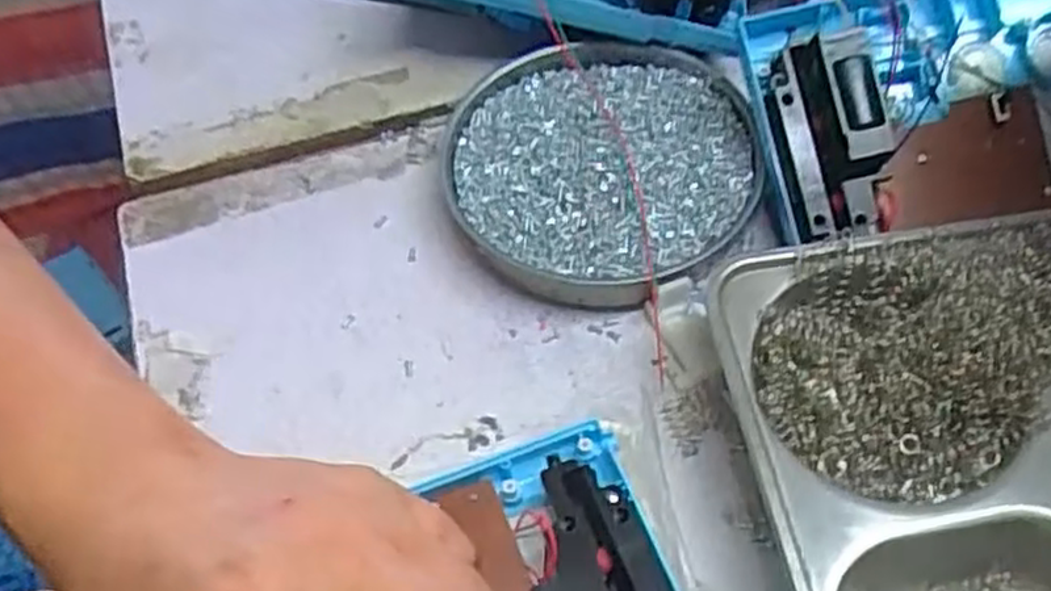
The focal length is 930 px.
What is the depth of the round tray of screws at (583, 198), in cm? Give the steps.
Edge pixels: (441, 176), (763, 176)
Real span ~ 14.0 cm
Apparent span = 763 - 441 = 322 px
Depth = focal length * real span / apparent span = 930 * 14.0 / 322 = 40.4 cm
